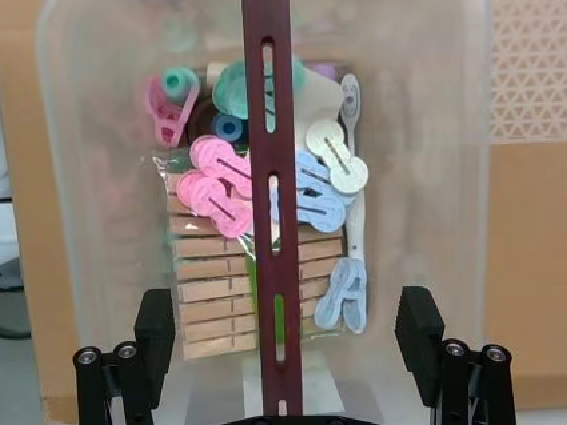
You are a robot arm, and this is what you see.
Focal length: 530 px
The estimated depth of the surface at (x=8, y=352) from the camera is 0.919 m.
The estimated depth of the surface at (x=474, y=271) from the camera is 0.260 m.
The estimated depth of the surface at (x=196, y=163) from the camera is 0.337 m.
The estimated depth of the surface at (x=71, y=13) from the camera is 0.223 m.
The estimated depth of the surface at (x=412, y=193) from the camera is 0.406 m.
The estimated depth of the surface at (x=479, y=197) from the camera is 0.249 m.
